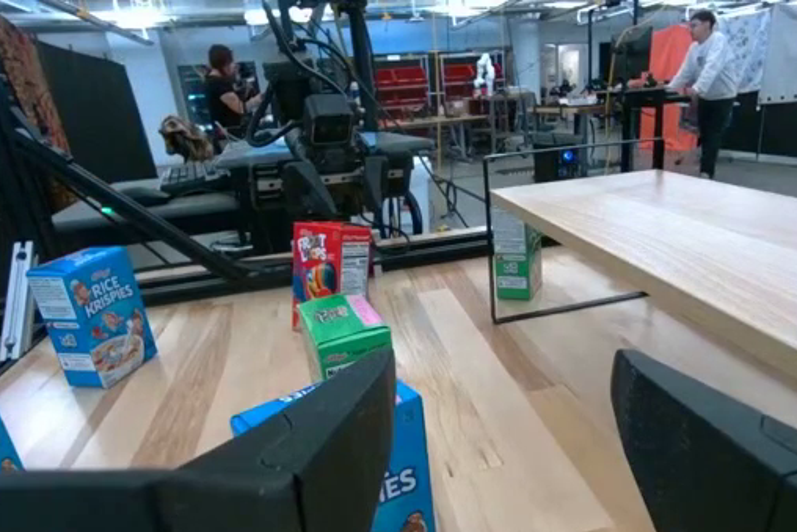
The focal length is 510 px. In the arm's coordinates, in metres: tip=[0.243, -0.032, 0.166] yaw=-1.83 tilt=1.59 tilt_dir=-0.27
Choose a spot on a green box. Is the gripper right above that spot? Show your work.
Green box: at (347, 331)
Where the gripper would land: below the picture
Offset right in the picture ≈ -0.080 m
Offset up in the picture ≈ 0.173 m
Picture right, in the arm's axes = (cos(yaw), sin(yaw)) = (cos(-1.83), sin(-1.83)) = (-0.256, -0.967)
Picture up, in the arm's axes = (-sin(yaw), cos(yaw)) = (0.967, -0.256)
Move = offset right · picture right + offset up · picture up = -0.080 · (-0.256, -0.967) + 0.173 · (0.967, -0.256) = (0.188, 0.033) m
Target = tip + move = (0.243, -0.032) + (0.188, 0.033) = (0.431, 0.001) m
Length of the move = √(0.188² + 0.033²) = 0.191 m
Lined up (within 0.02 m)? 0.191 ≥ 0.02, so no
